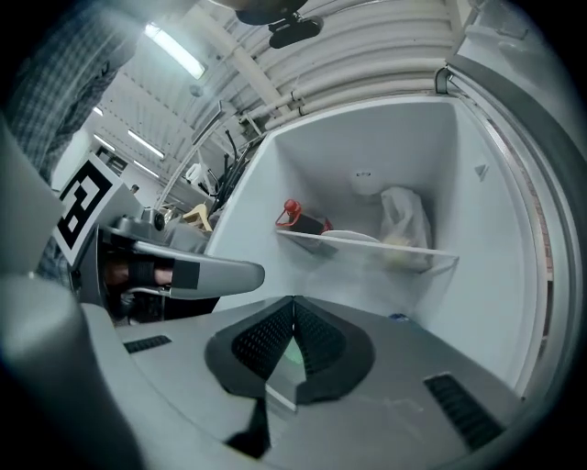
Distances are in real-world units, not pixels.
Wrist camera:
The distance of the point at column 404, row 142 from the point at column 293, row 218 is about 0.312 m.
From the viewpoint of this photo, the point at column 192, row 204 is 1.405 m away.
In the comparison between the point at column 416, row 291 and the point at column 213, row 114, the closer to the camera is the point at column 416, row 291.
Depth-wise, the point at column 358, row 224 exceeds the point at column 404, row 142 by 0.321 m.
